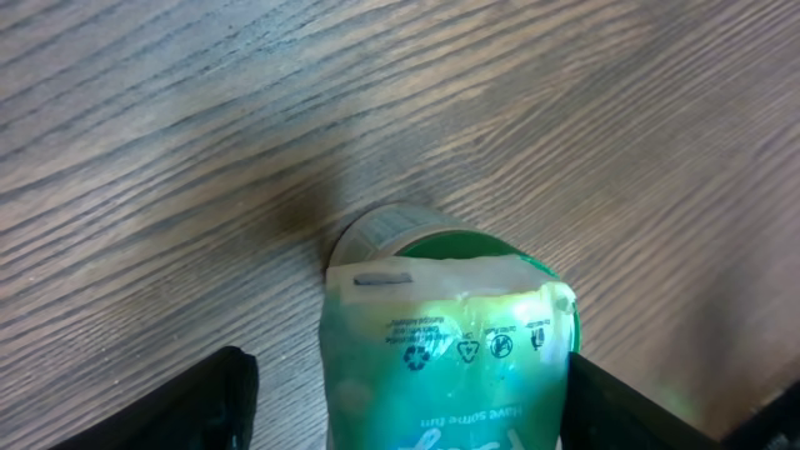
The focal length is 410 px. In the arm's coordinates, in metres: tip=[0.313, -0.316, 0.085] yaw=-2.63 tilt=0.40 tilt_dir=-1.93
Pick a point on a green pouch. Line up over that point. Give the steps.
Green pouch: at (451, 363)
Going straight down, the gripper lands at: (396, 369)
Offset right in the image ~ 0.004 m
Offset up in the image ~ 0.013 m
Image right, in the arm's axes = (cos(yaw), sin(yaw)) = (cos(-2.63), sin(-2.63)) = (-0.872, -0.490)
Image up, in the arm's axes = (-sin(yaw), cos(yaw)) = (0.490, -0.872)
Move = offset right * image right + offset up * image up = 0.004 * (-0.872, -0.490) + 0.013 * (0.490, -0.872) = (0.003, -0.013) m
Goal = tip + move = (0.313, -0.316) + (0.003, -0.013) = (0.316, -0.329) m
Distance to move = sqrt(0.003**2 + (-0.013)**2) = 0.013 m
Lined up before the move (within 0.02 m)? 0.013 < 0.02, so yes
